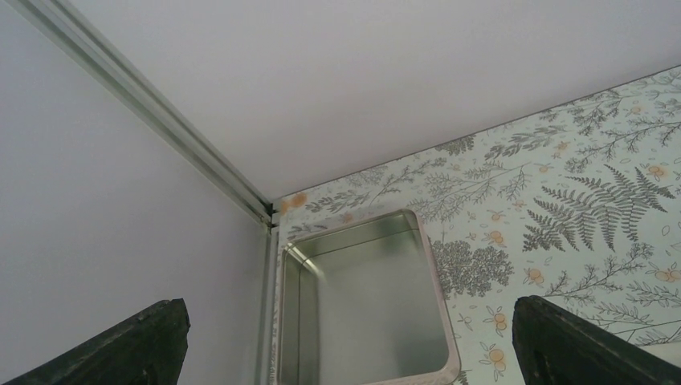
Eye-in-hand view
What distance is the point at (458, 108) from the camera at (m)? about 0.483m
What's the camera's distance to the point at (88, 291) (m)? about 0.312m
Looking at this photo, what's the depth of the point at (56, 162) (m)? about 0.318m
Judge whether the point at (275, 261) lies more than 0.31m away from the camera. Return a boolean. true
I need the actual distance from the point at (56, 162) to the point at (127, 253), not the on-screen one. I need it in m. about 0.108m
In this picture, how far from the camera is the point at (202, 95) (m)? about 0.444m
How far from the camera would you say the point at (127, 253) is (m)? about 0.359m
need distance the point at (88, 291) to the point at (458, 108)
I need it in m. about 0.475m
